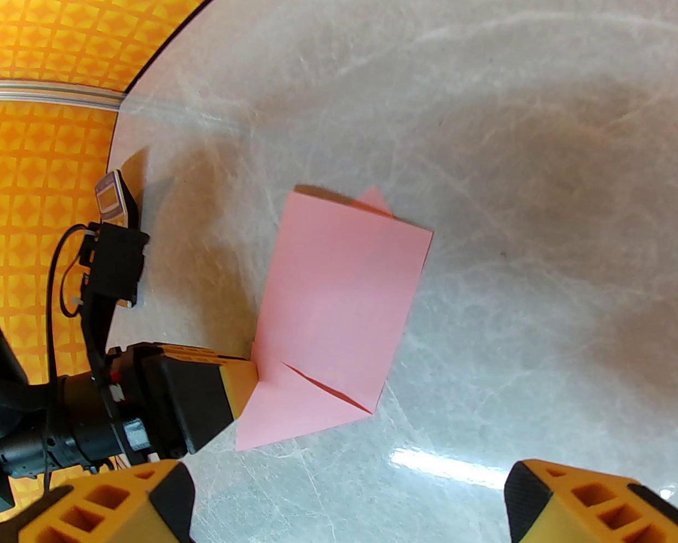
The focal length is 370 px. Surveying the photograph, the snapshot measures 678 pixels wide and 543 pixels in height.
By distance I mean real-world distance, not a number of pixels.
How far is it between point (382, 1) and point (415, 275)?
0.573 ft

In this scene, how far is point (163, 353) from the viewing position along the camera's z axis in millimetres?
211

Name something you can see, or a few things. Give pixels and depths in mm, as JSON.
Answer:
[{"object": "paper", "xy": [337, 311], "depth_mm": 197}]

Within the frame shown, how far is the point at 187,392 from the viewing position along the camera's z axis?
0.186 m

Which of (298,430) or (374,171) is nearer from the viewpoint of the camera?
(374,171)

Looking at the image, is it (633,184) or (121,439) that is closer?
(633,184)

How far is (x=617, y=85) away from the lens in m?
0.102

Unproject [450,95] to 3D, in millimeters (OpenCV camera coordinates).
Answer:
(53, -86, 156)

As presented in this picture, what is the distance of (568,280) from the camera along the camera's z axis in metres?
0.122

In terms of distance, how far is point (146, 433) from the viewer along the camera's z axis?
0.529 ft

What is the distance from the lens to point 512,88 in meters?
0.136

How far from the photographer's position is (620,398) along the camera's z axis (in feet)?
0.338

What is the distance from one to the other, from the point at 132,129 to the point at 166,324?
357mm

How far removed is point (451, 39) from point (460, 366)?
0.162m

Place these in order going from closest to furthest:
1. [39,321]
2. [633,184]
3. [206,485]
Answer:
[633,184] < [206,485] < [39,321]

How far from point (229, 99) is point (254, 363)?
8.71 inches

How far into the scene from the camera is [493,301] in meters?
0.143

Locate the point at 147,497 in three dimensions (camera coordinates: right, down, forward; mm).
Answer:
(-44, 50, 62)
